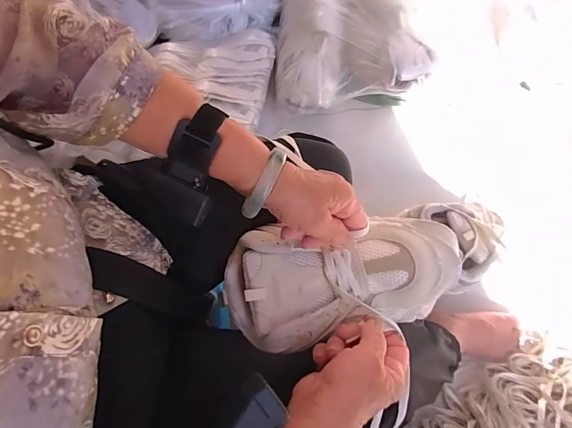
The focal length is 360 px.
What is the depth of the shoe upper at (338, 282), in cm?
37.0
